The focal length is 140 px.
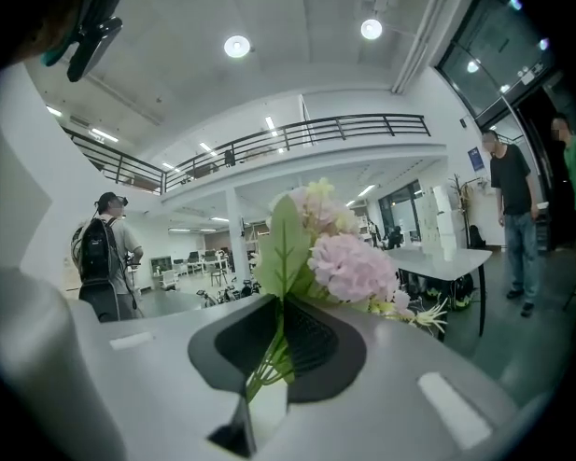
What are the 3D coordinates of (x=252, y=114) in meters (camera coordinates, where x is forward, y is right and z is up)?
(4.056, -1.258, 4.166)

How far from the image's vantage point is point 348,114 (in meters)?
2.705

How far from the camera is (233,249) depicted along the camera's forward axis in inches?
108.61

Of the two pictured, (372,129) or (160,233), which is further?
(160,233)

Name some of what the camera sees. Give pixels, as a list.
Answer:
- backpack (105, 254)
- stems (269, 356)
- white table (442, 259)
- blooms (348, 263)

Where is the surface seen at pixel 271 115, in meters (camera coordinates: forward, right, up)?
(4.224, -0.597, 4.216)

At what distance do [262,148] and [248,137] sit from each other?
464 millimetres

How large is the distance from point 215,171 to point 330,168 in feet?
9.544

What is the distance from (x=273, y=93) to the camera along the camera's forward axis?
2.794 metres

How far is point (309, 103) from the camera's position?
9.494ft

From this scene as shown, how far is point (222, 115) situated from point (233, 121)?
4.339 ft

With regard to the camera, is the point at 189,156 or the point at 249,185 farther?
the point at 189,156

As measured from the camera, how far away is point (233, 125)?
438.8 centimetres

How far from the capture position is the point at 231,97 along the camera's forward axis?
9.373 ft

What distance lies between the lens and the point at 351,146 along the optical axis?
2364mm

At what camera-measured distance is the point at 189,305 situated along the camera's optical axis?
245.4 centimetres

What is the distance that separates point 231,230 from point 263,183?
122.6 cm

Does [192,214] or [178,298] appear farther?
[192,214]
